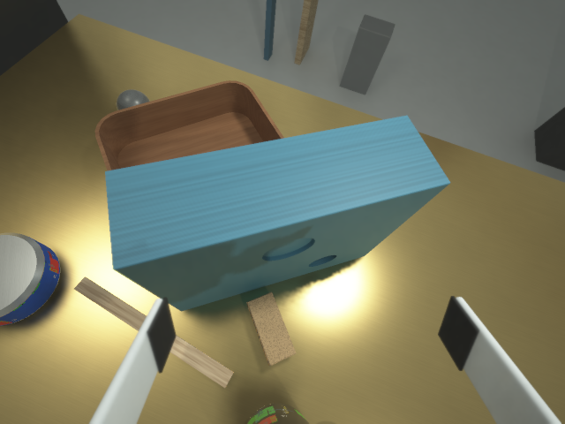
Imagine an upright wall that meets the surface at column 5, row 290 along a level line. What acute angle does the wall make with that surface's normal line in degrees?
0
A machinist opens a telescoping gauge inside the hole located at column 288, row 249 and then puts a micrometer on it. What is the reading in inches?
1.7
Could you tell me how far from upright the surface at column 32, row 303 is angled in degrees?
0
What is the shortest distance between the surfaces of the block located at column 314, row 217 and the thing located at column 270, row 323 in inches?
0.4
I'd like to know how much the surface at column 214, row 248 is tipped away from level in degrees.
89
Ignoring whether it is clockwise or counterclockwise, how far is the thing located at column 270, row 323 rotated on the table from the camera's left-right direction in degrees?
67
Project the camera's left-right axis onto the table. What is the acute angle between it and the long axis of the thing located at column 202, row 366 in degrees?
29
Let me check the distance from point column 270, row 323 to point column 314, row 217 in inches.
6.1
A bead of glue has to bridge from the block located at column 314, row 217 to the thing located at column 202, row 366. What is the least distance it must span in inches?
0.8
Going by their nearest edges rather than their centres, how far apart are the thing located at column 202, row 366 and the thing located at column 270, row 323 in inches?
1.3
